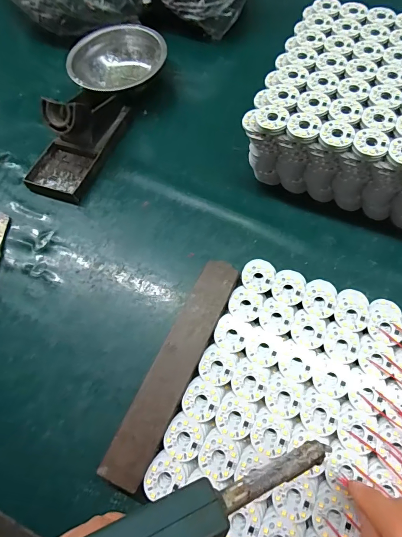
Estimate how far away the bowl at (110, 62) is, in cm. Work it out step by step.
Endpoints: (65, 68), (167, 49)
True size ≈ 14.0 cm
Apparent size = sqrt((167 - 65)^2 + (68 - 49)^2) = 104 px
Focal length ≈ 350 px
Distance = focal length * true size / apparent size = 350 * 14.0 / 104 = 47.1 cm
